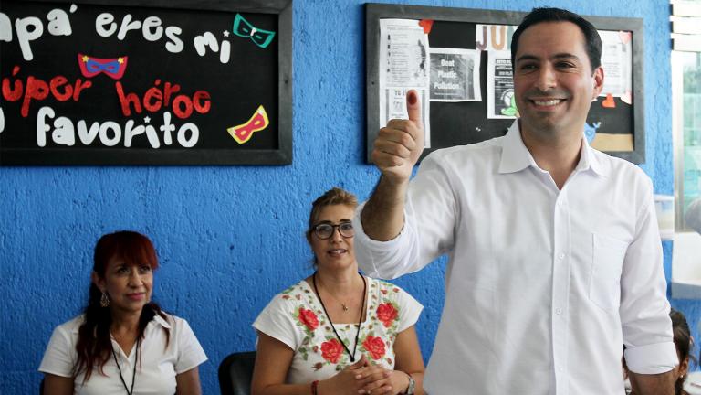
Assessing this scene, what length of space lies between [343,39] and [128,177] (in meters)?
0.90

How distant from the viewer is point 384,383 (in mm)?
2242

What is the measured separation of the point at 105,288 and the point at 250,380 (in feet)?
1.83

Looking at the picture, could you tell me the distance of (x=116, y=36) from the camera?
105 inches

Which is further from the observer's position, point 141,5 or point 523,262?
point 141,5

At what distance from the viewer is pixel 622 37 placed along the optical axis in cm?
323

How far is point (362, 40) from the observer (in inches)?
116

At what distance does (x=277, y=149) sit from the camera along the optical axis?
2822 mm

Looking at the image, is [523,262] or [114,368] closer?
[523,262]

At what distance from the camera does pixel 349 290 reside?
2500 millimetres

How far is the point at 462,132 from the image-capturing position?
3.04 m

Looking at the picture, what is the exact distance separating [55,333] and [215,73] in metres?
0.99

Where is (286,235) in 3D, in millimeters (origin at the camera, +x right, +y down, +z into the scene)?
(-227, 134, 2869)

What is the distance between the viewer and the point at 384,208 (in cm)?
124

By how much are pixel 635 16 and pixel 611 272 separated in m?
2.15

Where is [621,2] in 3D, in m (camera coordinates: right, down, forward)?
(1.08, -0.78, 3.25)

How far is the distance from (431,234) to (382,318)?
3.80 ft

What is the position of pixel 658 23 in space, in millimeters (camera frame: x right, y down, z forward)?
(1252, -707, 3301)

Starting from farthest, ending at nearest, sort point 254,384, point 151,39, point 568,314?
point 151,39 > point 254,384 > point 568,314

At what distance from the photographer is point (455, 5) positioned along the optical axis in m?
3.04

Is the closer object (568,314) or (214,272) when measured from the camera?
(568,314)

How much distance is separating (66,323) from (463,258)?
1.54m

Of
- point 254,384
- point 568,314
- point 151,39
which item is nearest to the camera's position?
point 568,314
